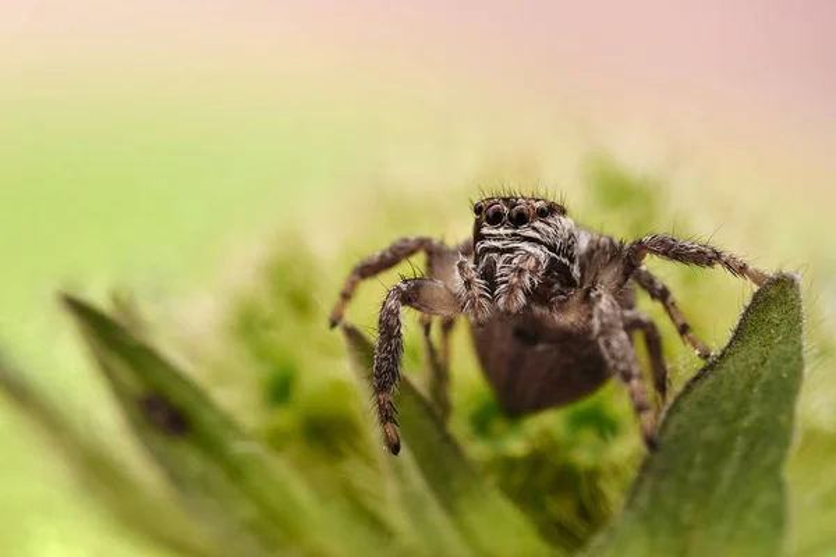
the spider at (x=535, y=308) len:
0.6 inches
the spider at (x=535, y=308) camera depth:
1.8 inches
